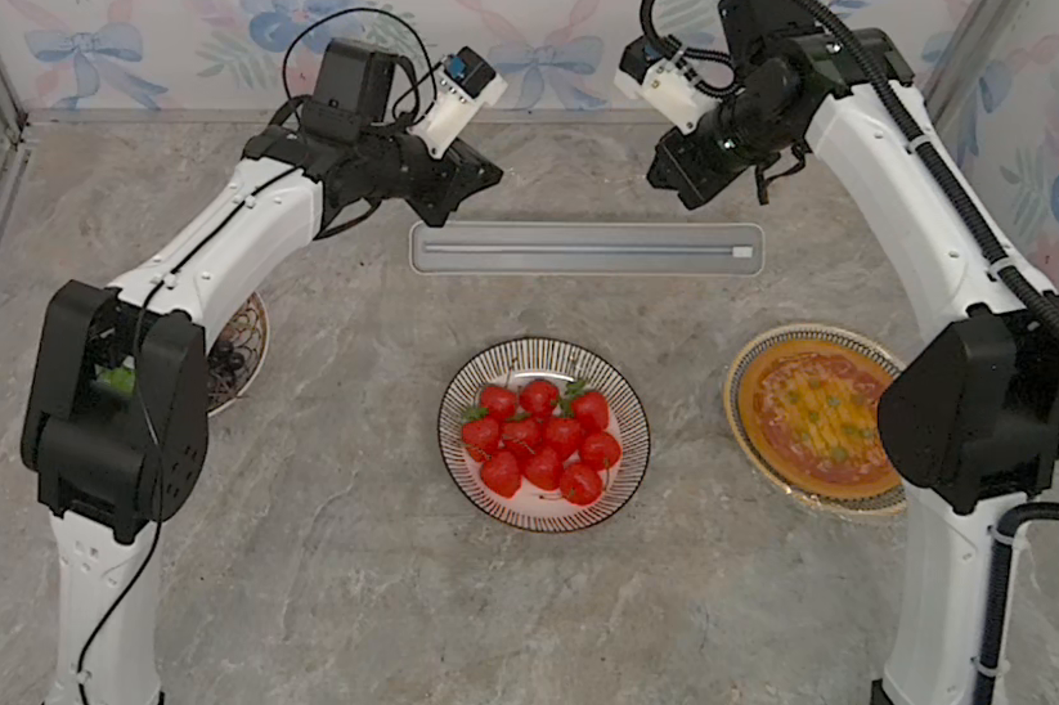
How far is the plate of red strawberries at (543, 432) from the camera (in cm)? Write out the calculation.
Physical size ≈ 20.2 cm
Edges: (472, 503), (614, 361)
Size in the image = √((614 - 472)² + (503 - 361)²) = 201 px
Focal length ≈ 960 px
Depth = focal length · physical size / size in the image = 960 · 20.2 / 201 = 96.5 cm
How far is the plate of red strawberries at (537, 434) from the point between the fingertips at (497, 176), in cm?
25.1
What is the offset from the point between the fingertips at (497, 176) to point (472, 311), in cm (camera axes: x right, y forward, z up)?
-1.5, 13.8, -14.3
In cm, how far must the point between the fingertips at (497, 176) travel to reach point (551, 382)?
21.8
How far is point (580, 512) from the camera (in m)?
0.888
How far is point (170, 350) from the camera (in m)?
0.529
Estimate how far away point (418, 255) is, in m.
0.965
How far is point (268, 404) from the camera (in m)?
0.983
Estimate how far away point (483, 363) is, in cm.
97.5
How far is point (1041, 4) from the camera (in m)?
1.070
